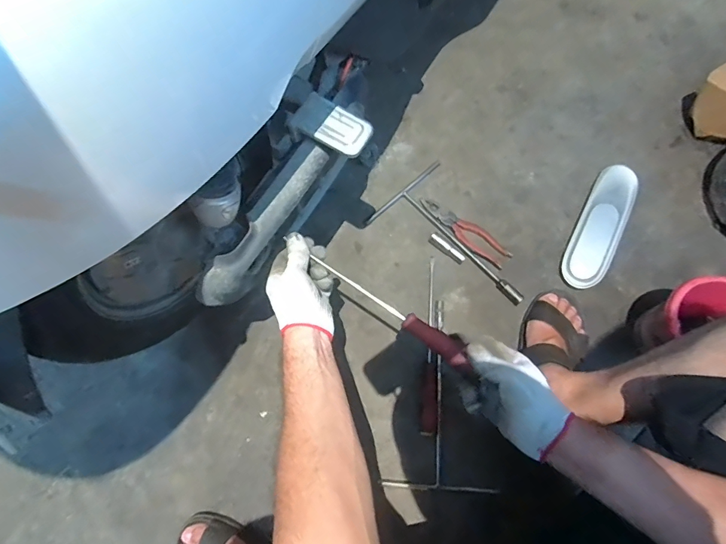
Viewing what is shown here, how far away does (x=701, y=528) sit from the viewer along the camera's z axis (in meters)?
0.316

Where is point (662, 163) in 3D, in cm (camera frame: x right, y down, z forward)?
(60.3, -21.9, 79.4)

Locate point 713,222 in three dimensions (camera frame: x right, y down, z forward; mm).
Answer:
(681, -96, 766)

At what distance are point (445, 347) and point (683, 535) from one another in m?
0.253

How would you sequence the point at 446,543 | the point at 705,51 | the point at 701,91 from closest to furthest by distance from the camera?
the point at 446,543 < the point at 701,91 < the point at 705,51

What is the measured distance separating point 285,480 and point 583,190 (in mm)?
752

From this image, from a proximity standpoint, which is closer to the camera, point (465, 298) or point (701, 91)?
point (465, 298)

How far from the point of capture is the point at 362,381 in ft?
2.241

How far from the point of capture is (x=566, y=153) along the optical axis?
0.808 metres

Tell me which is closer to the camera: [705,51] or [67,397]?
[67,397]

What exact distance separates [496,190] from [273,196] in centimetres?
49.7

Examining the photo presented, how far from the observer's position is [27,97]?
196 mm

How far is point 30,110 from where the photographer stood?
0.656 ft

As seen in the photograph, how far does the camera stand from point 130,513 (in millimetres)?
639

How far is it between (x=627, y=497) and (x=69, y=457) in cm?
80.0

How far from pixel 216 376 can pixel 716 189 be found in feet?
3.289

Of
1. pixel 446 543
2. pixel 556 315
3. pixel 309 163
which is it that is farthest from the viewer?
pixel 556 315

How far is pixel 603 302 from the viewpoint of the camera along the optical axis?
71.7 cm

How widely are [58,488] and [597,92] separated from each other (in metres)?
1.285

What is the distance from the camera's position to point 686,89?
2.800 feet

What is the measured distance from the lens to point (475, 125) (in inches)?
32.70

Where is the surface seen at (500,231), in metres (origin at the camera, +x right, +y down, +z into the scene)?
(0.261, -0.077, 0.748)

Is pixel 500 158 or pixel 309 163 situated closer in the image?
pixel 309 163
